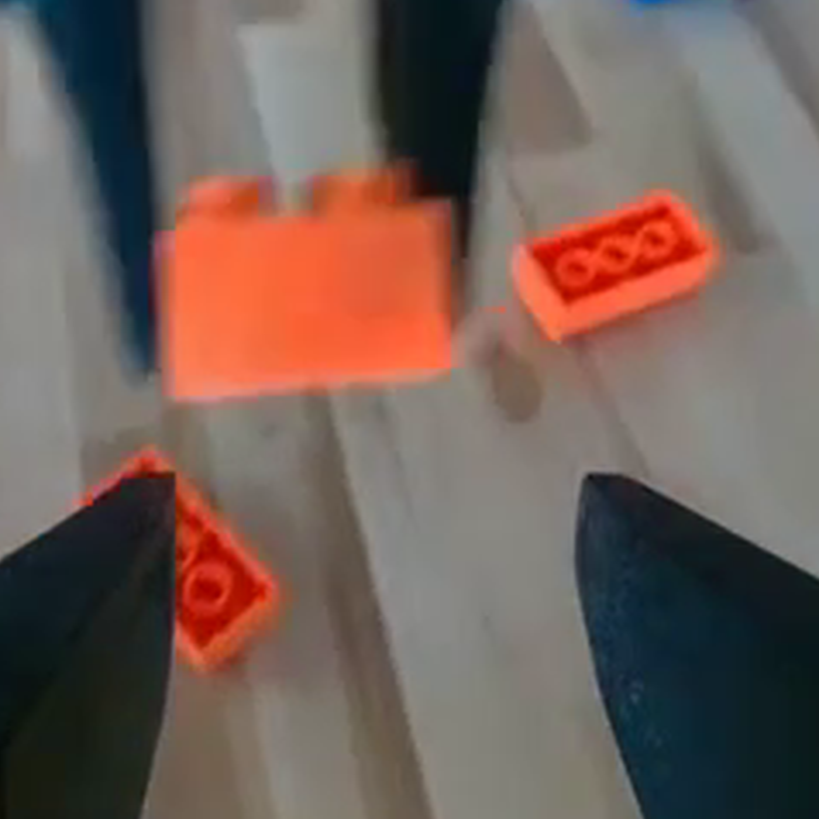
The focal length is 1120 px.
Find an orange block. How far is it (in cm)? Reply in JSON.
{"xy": [624, 259], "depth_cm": 39.8}
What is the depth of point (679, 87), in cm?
47.2
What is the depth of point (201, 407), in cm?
39.0
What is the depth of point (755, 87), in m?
0.470
